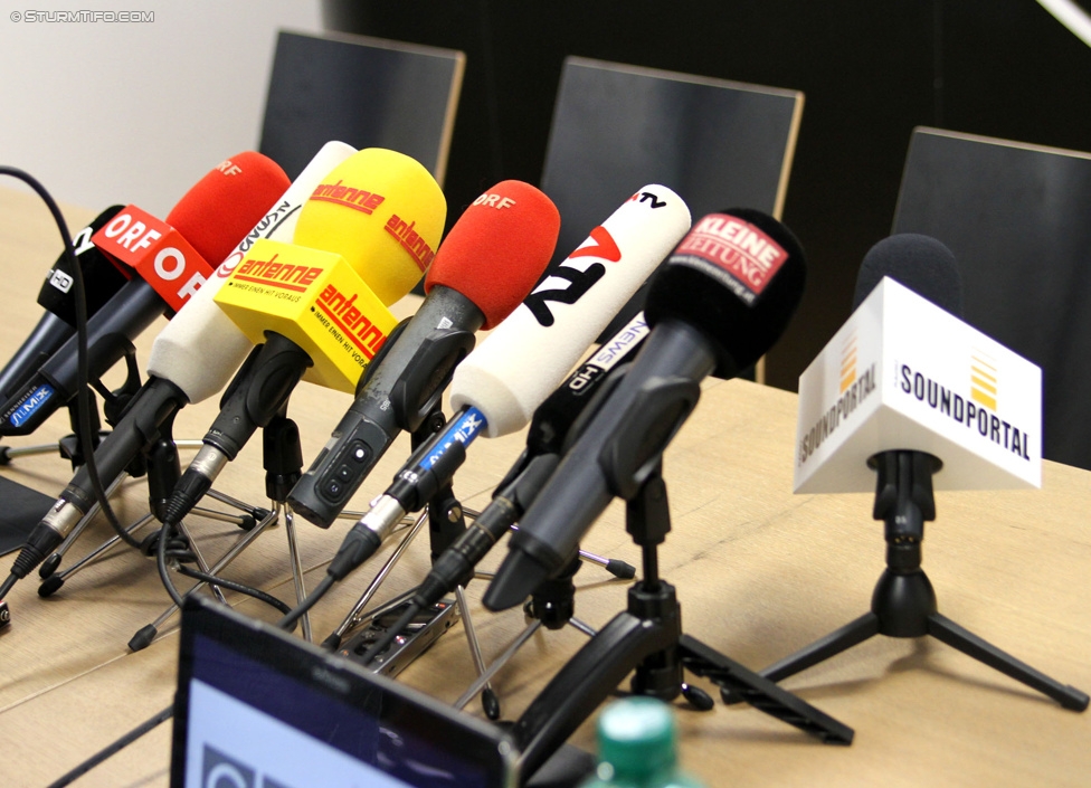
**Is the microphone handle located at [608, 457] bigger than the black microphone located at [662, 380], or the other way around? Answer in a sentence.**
For the microphone handle located at [608, 457] versus the black microphone located at [662, 380], the larger object is the black microphone.

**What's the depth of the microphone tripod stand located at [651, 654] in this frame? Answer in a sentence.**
The scene depth at the microphone tripod stand located at [651, 654] is 978 mm.

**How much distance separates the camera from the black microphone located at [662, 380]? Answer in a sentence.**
The camera sees the black microphone located at [662, 380] at a depth of 910 mm.

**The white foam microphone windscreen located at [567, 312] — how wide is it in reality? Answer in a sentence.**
The physical width of the white foam microphone windscreen located at [567, 312] comes out to 45 mm.

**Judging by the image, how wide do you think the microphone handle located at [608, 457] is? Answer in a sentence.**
The real width of the microphone handle located at [608, 457] is roughly 38 mm.

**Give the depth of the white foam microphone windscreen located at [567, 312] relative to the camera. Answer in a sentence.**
The depth of the white foam microphone windscreen located at [567, 312] is 1025 mm.

